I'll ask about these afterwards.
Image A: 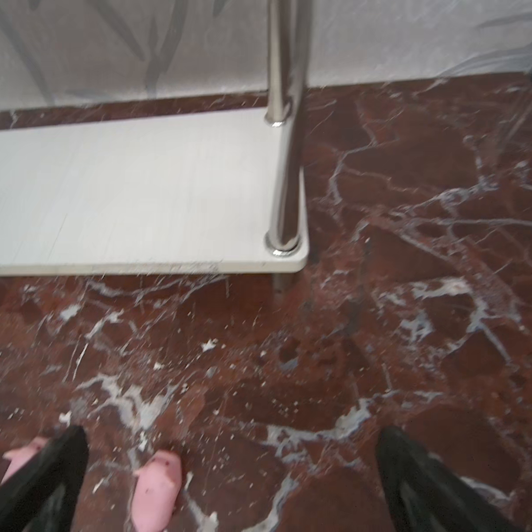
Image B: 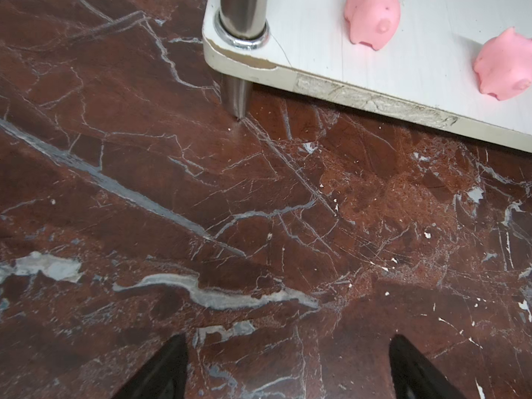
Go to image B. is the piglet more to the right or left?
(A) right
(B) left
A
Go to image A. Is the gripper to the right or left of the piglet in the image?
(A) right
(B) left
A
